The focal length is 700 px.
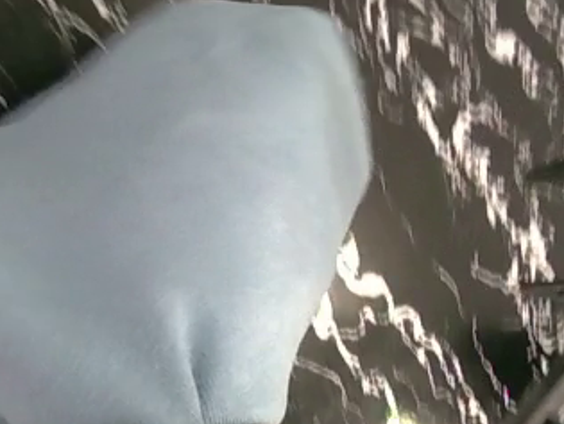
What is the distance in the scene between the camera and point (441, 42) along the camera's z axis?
1.772 feet

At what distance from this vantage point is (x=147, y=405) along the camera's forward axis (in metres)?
0.108

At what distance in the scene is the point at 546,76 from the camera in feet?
1.976

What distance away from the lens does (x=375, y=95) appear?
50.3 centimetres

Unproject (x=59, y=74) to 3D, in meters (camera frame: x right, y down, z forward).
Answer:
(-0.122, -0.075, 0.382)

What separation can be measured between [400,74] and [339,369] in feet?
0.694

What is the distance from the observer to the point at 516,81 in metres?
0.582

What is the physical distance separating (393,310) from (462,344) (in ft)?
0.248

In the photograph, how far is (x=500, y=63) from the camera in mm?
573

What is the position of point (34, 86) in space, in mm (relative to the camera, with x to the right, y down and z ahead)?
(-133, -67, 374)

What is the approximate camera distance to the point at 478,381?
548mm

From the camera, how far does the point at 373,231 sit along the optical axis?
0.496 meters

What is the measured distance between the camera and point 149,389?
0.117 meters

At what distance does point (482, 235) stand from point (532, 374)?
0.129m

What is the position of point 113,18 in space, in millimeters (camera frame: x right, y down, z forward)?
(-96, -109, 401)

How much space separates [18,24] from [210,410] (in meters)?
0.320

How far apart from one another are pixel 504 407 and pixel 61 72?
1.371 ft
